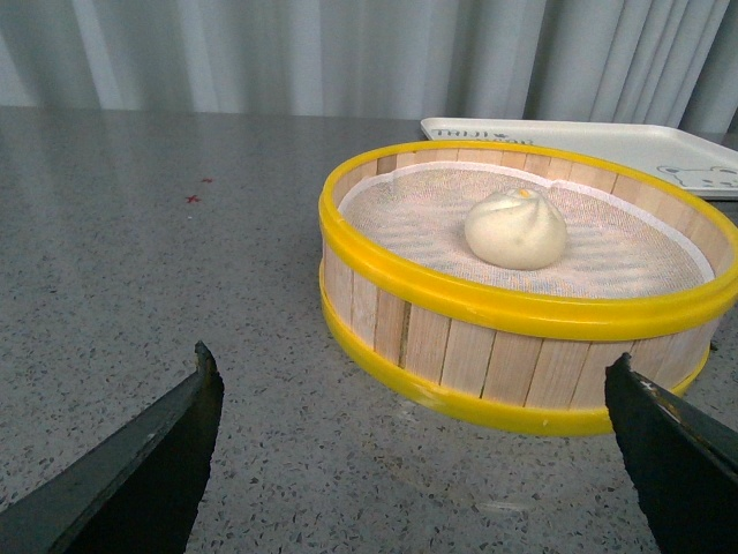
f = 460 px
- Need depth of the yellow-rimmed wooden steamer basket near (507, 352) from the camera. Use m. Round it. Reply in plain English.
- The yellow-rimmed wooden steamer basket near (507, 352) sits 0.18 m from the camera.
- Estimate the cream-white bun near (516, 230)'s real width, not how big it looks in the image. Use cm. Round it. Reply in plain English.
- Side to side, the width of the cream-white bun near (516, 230) is about 6 cm.
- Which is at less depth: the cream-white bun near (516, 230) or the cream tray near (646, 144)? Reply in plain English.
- Comparing how far the cream-white bun near (516, 230) and the cream tray near (646, 144) are from the camera, the nearer is the cream-white bun.
